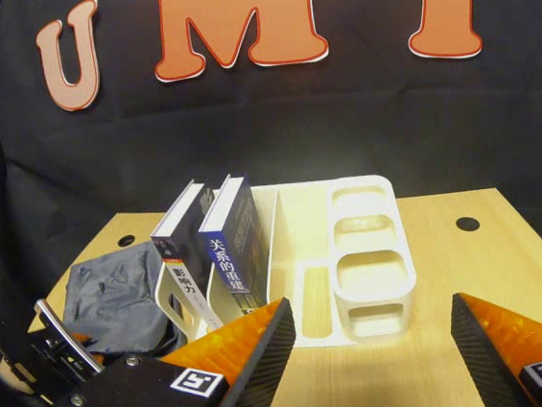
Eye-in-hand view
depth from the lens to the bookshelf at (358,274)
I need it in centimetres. It's 37.3 cm away.
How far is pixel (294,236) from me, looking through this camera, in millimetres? Maybe 580 mm.
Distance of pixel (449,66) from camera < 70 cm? Yes.
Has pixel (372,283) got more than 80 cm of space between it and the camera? No.
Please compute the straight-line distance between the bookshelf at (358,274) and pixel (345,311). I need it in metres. Looks like 0.058 m.
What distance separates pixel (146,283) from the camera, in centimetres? The camera is 57.6 cm from pixel (146,283).
